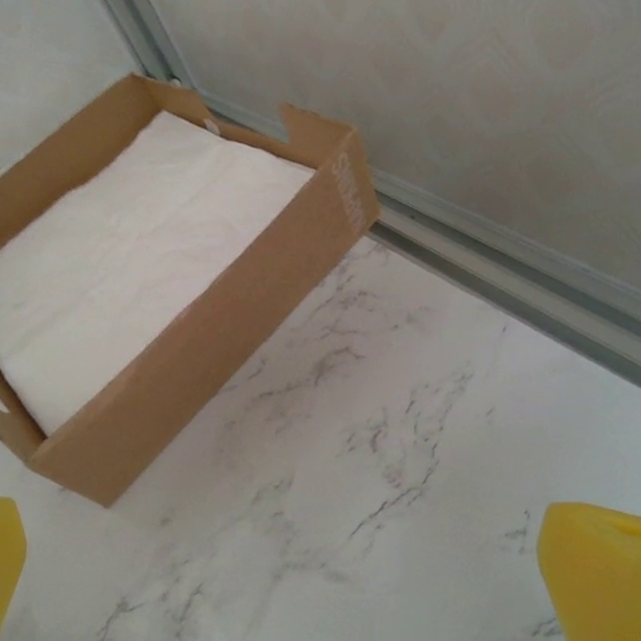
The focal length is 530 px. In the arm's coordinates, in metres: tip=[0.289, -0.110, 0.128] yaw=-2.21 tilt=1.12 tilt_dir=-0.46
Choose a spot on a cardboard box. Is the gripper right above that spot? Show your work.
Cardboard box: pixel (211, 321)
Where the gripper would land: (396, 625)
Error right in the picture: about -0.059 m
Error up in the picture: about 0.112 m
Picture right, in the arm's axes = (cos(yaw), sin(yaw)) = (cos(-2.21), sin(-2.21)) = (-0.597, -0.803)
Picture up, in the arm's axes = (-sin(yaw), cos(yaw)) = (0.803, -0.597)
Move = error right * picture right + error up * picture up = -0.059 * (-0.597, -0.803) + 0.112 * (0.803, -0.597) = (0.125, -0.019) m
New position = tip + move = (0.289, -0.110) + (0.125, -0.019) = (0.414, -0.129) m
Length of the move = sqrt(0.125^2 + (-0.019)^2) = 0.126 m
Lined up (within 0.02 m)? 0.126 >= 0.02, so no
